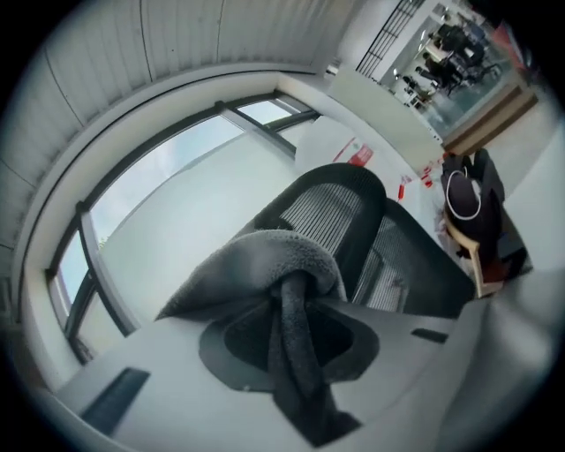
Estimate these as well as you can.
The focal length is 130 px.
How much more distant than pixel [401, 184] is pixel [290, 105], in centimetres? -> 99.1
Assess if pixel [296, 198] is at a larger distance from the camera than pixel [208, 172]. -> no
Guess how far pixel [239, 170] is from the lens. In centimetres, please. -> 93.0
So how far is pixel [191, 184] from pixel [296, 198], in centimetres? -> 93.5
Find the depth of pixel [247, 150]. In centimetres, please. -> 101.2
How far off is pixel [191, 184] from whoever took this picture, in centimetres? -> 79.7
